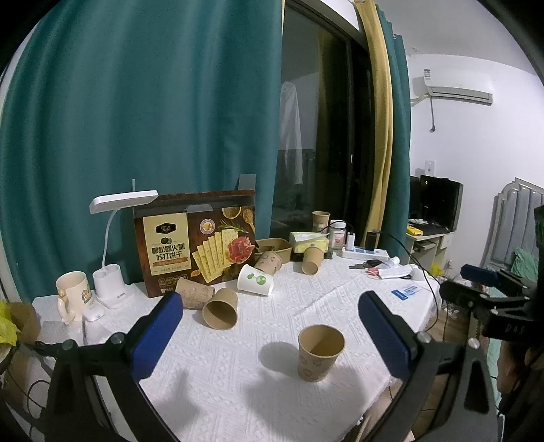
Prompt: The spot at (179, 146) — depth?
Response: 516mm

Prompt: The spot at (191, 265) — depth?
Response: 517mm

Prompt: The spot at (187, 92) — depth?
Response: 466mm

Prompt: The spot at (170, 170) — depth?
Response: 521mm

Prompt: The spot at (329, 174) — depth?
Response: 1351mm

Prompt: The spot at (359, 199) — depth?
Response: 1227mm

